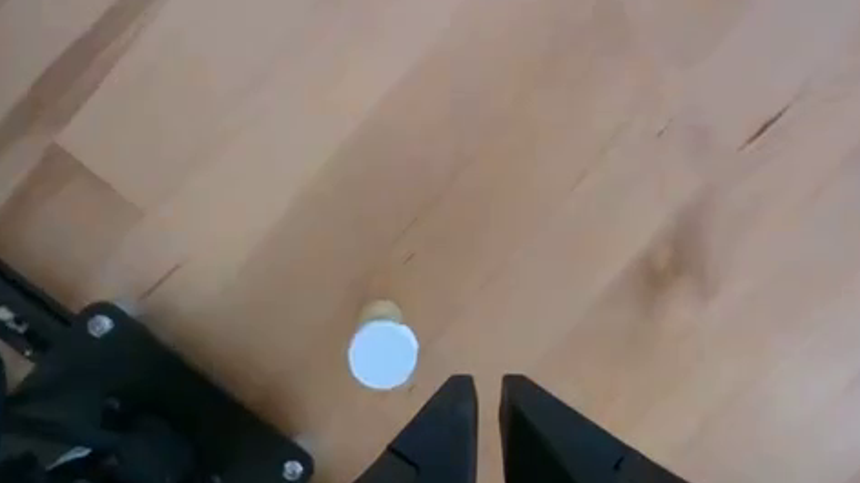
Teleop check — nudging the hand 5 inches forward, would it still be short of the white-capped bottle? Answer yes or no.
no
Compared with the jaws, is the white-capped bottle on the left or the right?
left
